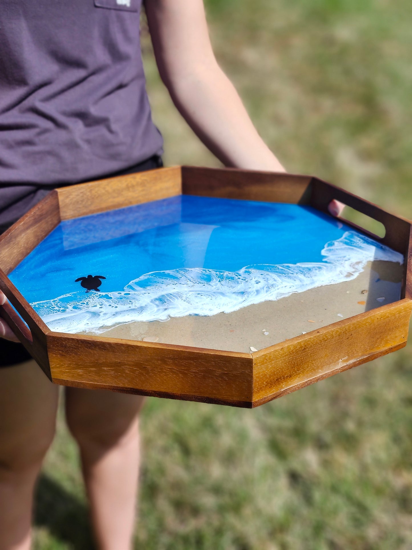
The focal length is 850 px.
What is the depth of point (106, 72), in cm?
100.1
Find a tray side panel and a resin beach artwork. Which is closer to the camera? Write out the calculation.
Tray side panel: at (151, 369), depth ≈ 75.2 cm
Resin beach artwork: at (207, 272), depth ≈ 88.6 cm
Depths: 75.2 < 88.6
Answer: tray side panel
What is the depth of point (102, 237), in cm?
96.0
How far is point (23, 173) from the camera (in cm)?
94.6
